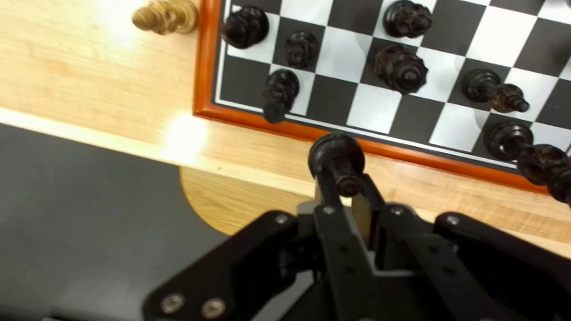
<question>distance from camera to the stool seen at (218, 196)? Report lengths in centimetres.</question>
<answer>77 centimetres.</answer>
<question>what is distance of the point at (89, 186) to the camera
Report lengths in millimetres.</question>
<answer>1659 millimetres.</answer>
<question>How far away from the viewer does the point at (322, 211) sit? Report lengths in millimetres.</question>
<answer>126 millimetres.</answer>
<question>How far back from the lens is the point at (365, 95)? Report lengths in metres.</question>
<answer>0.29 metres.</answer>
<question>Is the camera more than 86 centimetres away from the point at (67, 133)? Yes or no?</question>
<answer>No.</answer>
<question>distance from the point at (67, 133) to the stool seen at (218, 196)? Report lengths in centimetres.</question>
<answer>43 centimetres.</answer>
